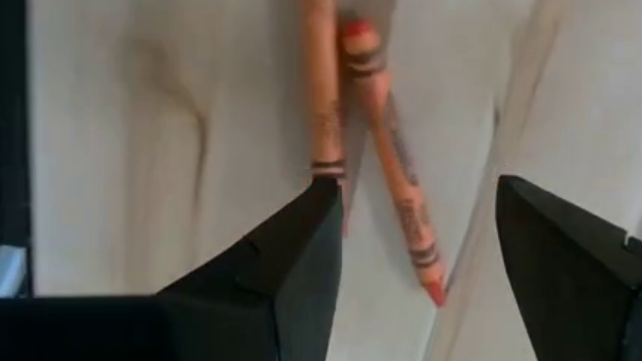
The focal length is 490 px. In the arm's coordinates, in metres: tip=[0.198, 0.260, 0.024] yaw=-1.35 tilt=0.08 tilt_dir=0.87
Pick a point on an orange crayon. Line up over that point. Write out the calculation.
Orange crayon: at (366, 69)
Where the gripper would land: (423, 144)
Gap right in the image ≈ -0.015 m
Gap up in the image ≈ 0.024 m
Image right, in the arm's axes = (cos(yaw), sin(yaw)) = (cos(-1.35), sin(-1.35)) = (0.219, -0.976)
Image up, in the arm's axes = (-sin(yaw), cos(yaw)) = (0.976, 0.219)
Move = gap right · image right + gap up · image up = -0.015 · (0.219, -0.976) + 0.024 · (0.976, 0.219) = (0.020, 0.020) m
New position = tip + move = (0.198, 0.260) + (0.020, 0.020) = (0.218, 0.280) m
Distance to move = √(0.020² + 0.020²) = 0.028 m
Lined up before moving (within 0.02 m)? 0.028 ≥ 0.02, so no
